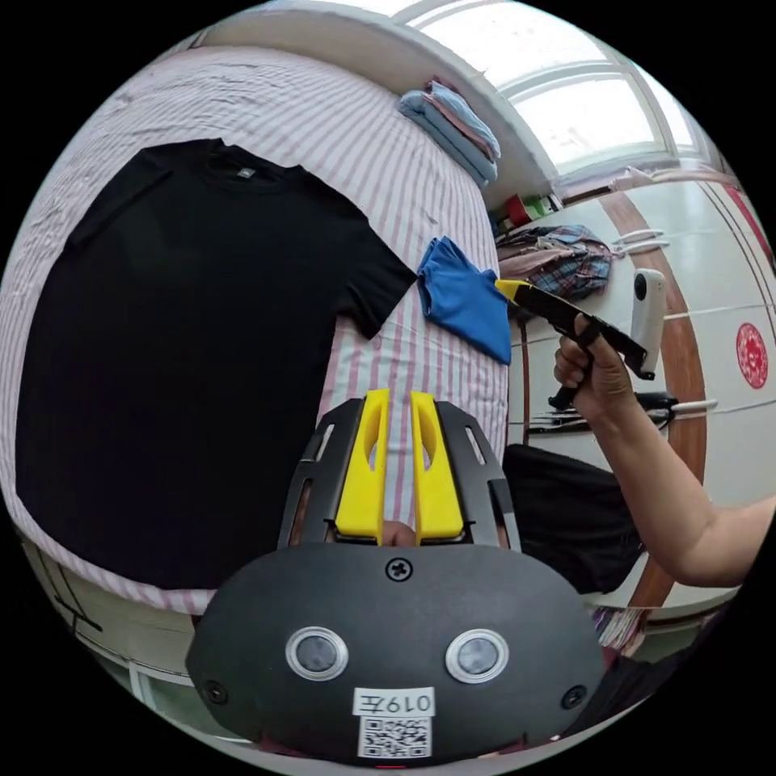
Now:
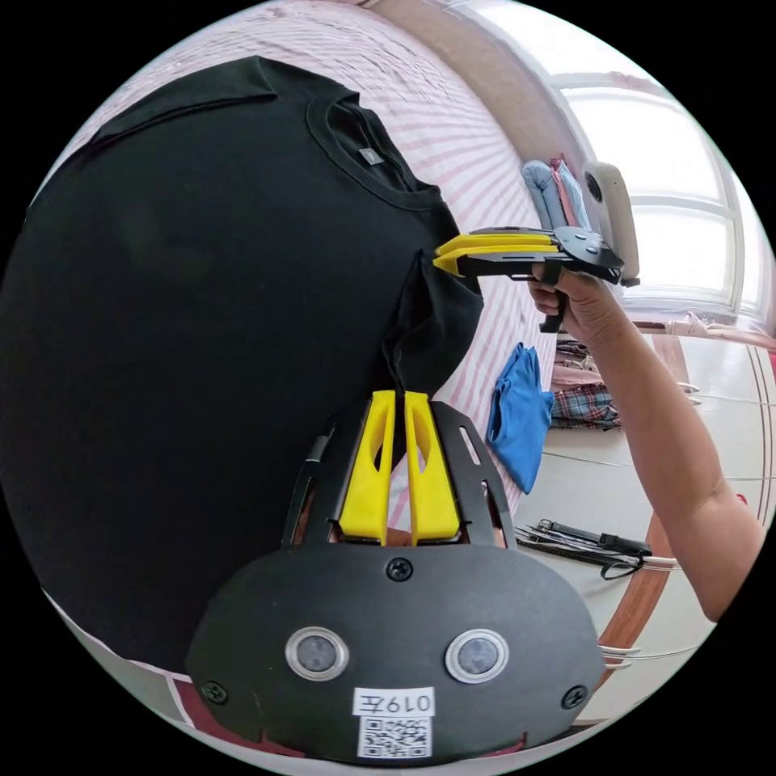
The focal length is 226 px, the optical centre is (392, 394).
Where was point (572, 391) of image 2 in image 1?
[537, 274]
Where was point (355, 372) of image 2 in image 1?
[286, 290]
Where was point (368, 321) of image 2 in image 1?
[283, 261]
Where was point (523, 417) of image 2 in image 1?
[461, 293]
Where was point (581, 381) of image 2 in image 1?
[541, 262]
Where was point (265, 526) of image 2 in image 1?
[261, 396]
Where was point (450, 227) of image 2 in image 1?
[322, 187]
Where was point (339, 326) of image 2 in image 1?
[267, 270]
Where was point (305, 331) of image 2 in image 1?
[249, 279]
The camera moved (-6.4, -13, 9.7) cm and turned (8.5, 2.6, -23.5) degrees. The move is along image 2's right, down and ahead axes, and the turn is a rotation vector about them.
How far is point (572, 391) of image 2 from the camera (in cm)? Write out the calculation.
Same point in image 1: (537, 274)
Lens distortion: too large to triangulate
Depth ≈ 101.4 cm
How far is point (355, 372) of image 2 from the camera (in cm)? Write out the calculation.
Same point in image 1: (286, 290)
Lens distortion: too large to triangulate
Depth ≈ 18.7 cm
